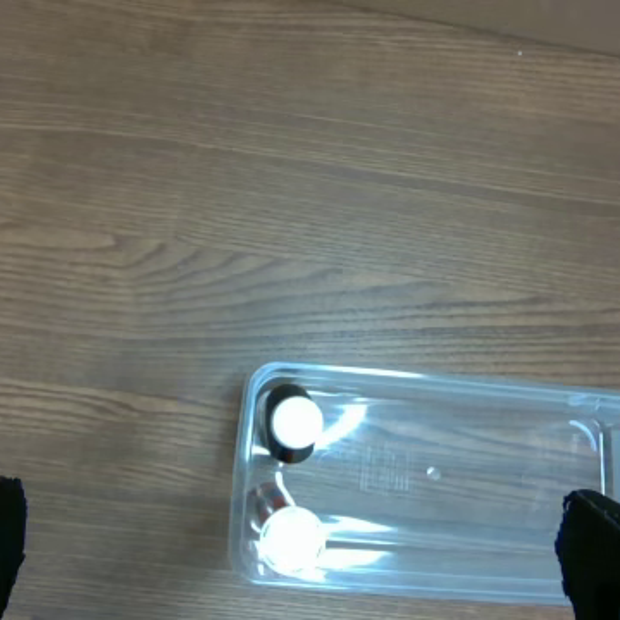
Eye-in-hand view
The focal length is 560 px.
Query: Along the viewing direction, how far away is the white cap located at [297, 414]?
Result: 12.8 inches.
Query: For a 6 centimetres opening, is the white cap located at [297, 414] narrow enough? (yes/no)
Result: Yes
